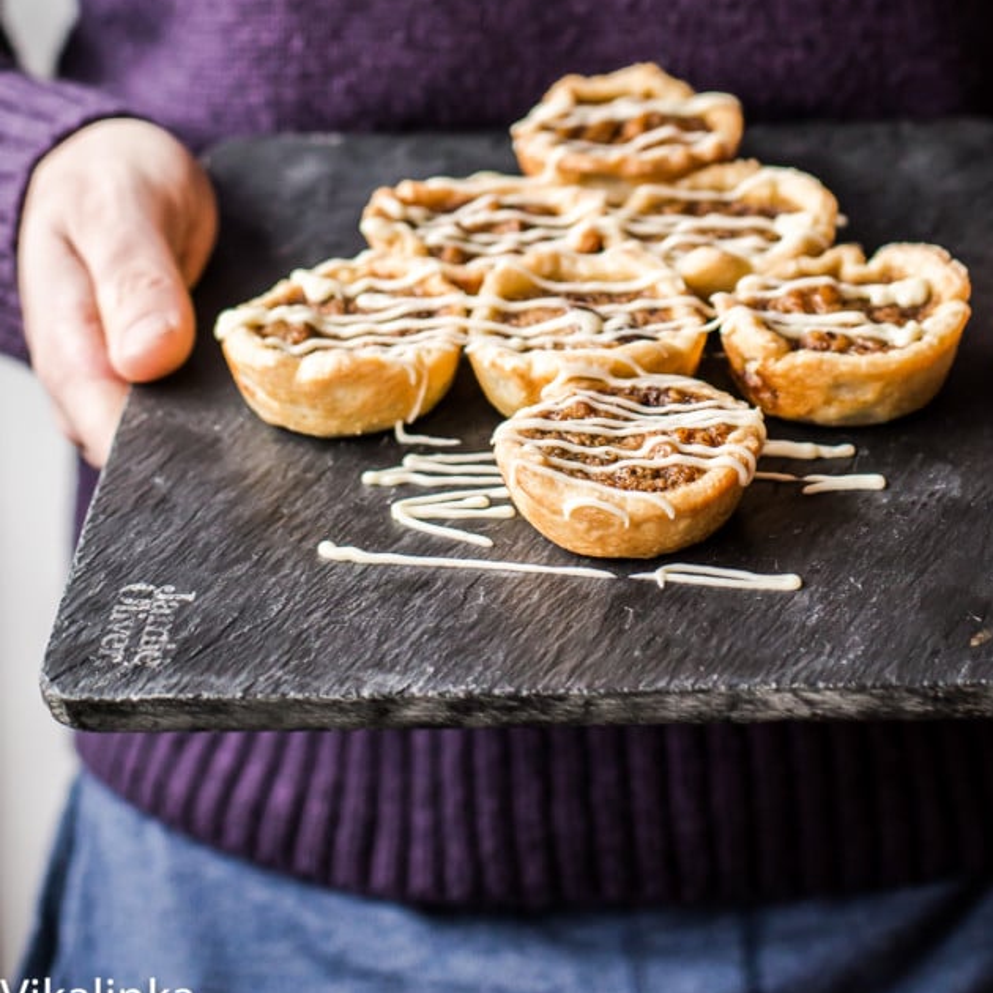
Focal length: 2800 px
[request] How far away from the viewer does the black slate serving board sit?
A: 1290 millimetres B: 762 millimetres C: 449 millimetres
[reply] B
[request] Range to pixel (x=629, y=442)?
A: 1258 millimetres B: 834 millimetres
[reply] B
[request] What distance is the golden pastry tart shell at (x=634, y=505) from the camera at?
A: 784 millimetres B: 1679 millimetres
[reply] A
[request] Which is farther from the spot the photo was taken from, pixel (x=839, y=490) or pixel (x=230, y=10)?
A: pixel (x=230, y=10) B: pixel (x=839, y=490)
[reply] A
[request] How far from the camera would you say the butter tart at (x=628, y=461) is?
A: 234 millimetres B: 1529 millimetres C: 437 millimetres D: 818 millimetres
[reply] D
